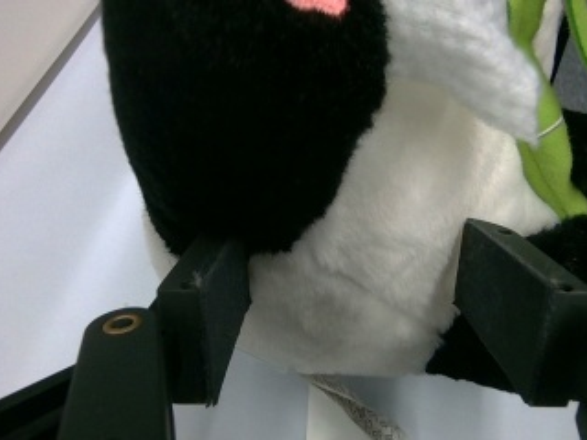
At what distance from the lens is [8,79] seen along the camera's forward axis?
9.78 inches

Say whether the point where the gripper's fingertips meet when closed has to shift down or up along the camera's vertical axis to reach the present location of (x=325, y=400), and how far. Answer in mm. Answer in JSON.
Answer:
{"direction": "down", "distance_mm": 72}

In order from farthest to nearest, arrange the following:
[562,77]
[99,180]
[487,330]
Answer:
1. [562,77]
2. [99,180]
3. [487,330]

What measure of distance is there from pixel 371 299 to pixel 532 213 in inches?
2.08

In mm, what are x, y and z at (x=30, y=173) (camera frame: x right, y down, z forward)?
(-157, -28, 247)

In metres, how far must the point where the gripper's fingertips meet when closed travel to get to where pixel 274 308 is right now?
0.029

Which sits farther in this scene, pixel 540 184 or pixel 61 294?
pixel 61 294

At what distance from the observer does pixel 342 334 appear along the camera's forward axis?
0.118 m

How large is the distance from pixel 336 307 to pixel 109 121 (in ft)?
0.699

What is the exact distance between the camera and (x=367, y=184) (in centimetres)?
10.4

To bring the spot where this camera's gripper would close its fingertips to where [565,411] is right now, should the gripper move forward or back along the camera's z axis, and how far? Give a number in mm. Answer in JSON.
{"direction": "forward", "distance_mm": 50}

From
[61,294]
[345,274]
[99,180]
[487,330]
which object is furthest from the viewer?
[99,180]

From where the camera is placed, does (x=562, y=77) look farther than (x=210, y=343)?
Yes

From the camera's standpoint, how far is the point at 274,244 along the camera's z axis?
10.5 centimetres

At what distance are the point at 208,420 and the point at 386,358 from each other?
0.320 feet

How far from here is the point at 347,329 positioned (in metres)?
0.117

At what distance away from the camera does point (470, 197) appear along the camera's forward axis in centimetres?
10.4

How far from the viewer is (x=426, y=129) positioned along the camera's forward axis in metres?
0.103

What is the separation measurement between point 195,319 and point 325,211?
1.89 inches

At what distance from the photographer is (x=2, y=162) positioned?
252 millimetres

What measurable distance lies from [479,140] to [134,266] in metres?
0.177

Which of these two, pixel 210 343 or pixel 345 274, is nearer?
pixel 210 343

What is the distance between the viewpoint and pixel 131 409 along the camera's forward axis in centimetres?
5.0

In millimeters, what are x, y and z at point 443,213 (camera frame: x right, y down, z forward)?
(40, -2, 104)

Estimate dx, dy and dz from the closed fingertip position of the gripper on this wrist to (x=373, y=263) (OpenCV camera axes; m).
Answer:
(0.005, 0.004, -0.003)

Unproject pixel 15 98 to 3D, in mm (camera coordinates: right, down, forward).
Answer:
(-171, -75, 256)
